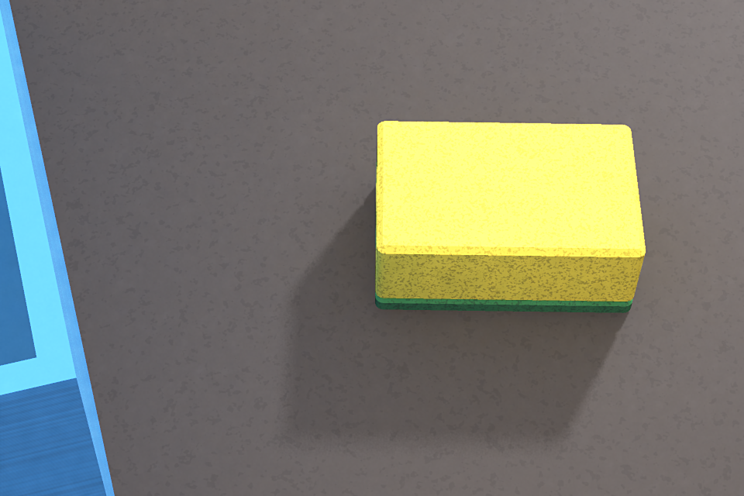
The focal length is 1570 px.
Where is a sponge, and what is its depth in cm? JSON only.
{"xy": [507, 217], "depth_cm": 52.4}
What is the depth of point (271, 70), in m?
0.611
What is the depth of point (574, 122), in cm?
59.8
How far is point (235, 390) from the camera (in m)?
0.524
